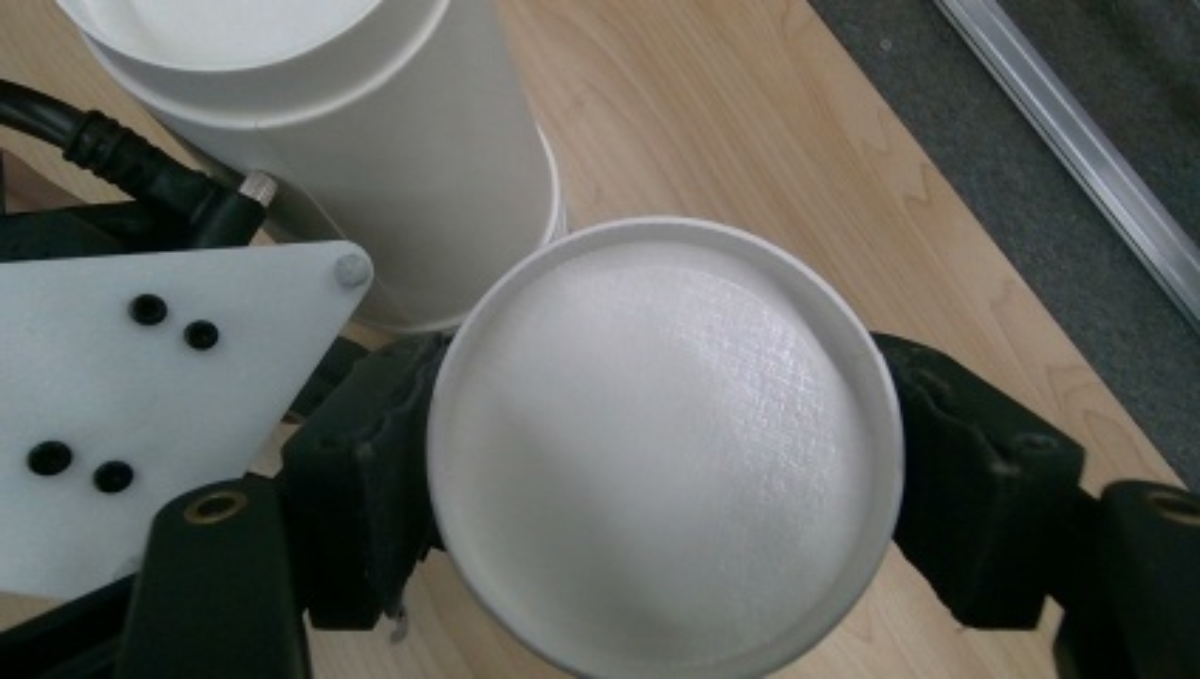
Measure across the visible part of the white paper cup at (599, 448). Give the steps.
Real size: about 6.0 cm
Edge pixels: (428, 448), (901, 448)
Size in pixels = 901 - 428 = 473 px
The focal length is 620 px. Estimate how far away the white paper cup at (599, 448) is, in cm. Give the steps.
Depth = focal length * real size / size in pixels = 620 * 6.0 / 473 = 7.9 cm
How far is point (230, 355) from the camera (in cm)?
8.5
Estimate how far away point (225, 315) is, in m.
0.08
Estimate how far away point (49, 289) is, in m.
0.07
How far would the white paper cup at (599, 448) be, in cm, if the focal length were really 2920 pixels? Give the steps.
Depth = focal length * real size / size in pixels = 2920 * 6.0 / 473 = 37.0 cm
